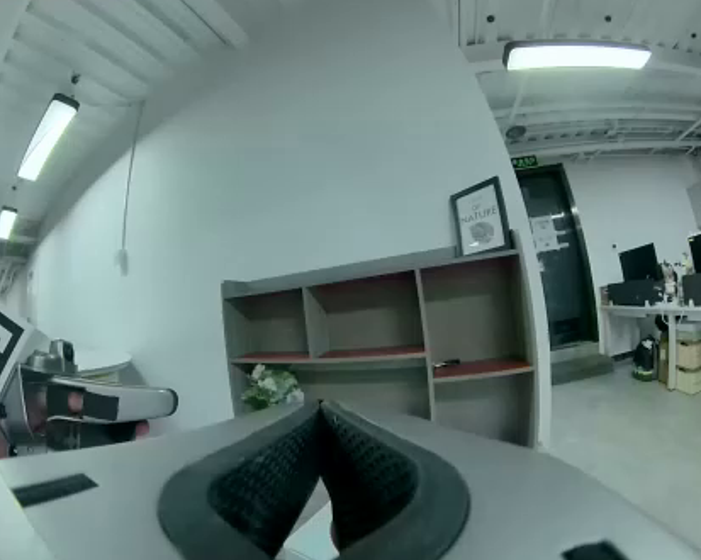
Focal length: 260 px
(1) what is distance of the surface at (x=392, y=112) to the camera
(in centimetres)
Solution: 80.4 cm or so.
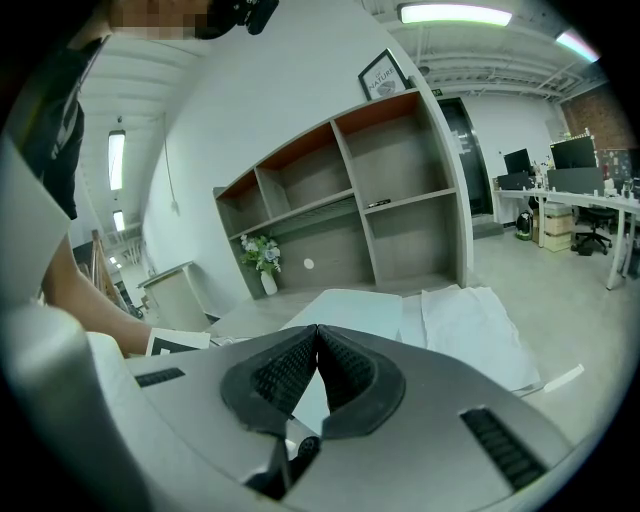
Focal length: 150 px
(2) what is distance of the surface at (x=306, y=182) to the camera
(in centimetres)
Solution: 55.5 cm or so.
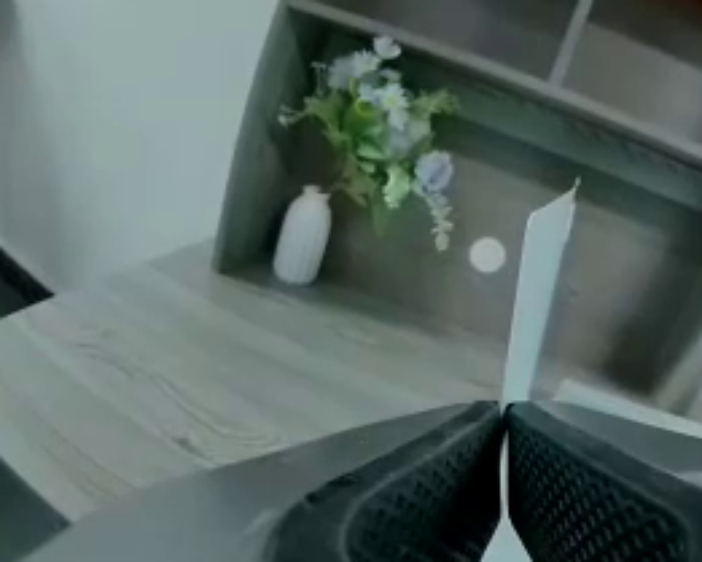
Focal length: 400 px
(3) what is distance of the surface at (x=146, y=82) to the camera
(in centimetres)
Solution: 66.4 cm or so.
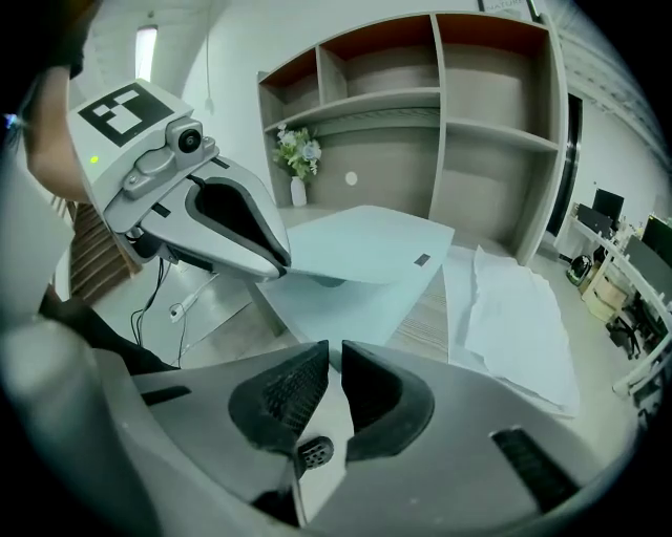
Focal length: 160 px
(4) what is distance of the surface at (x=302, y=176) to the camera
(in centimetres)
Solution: 51.6 cm or so.
